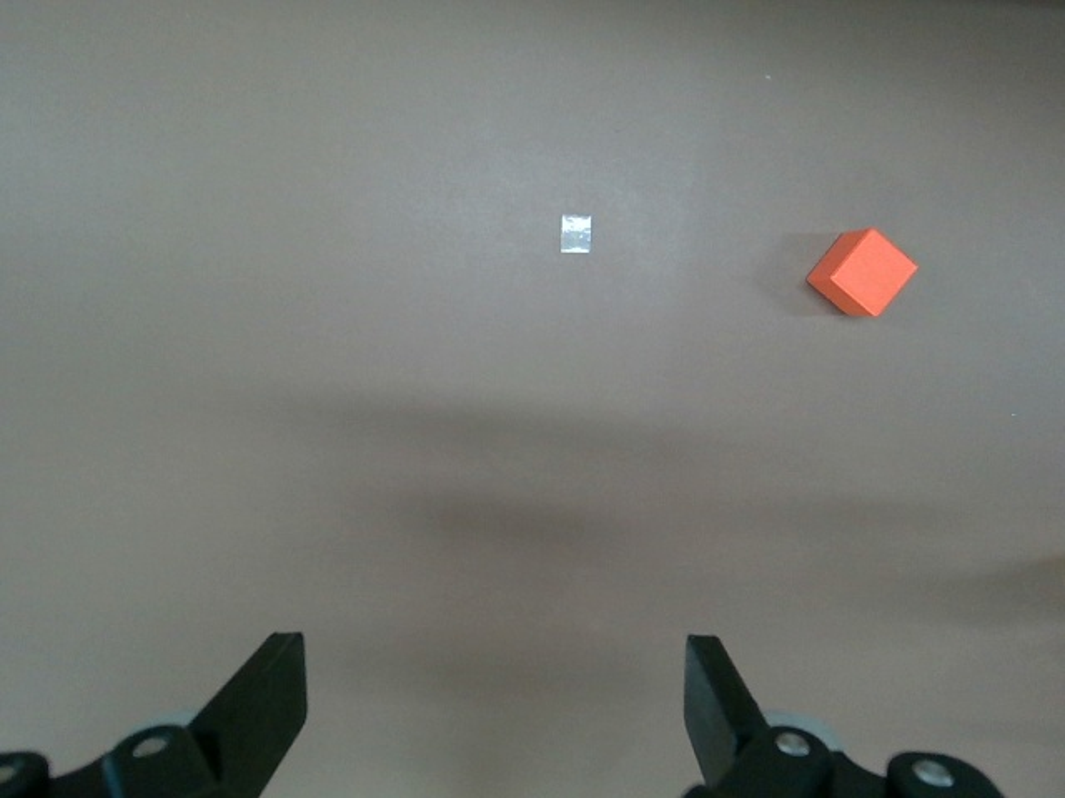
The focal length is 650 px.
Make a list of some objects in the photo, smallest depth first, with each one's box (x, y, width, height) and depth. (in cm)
- orange cube: [807, 228, 110, 88]; 49.0 cm
- silver square sticker: [561, 214, 31, 40]; 53.0 cm

